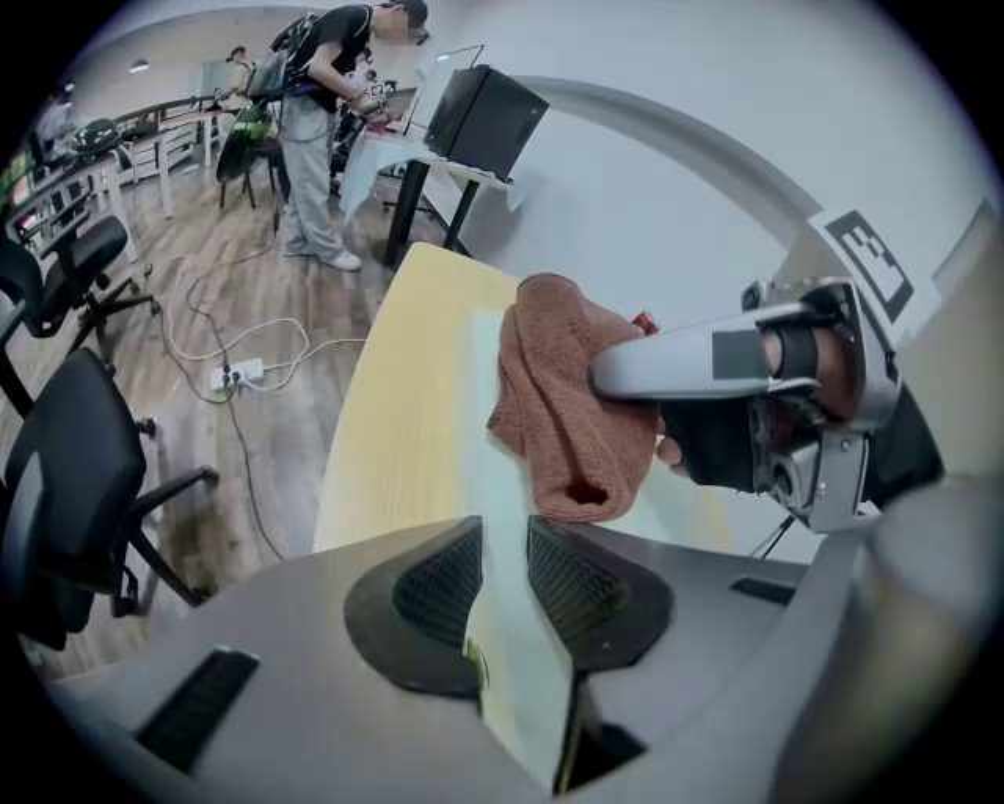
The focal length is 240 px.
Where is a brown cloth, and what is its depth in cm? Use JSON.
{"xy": [587, 448], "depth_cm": 10.4}
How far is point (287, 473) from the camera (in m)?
0.62
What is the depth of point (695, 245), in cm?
69.4
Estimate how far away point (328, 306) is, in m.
1.01
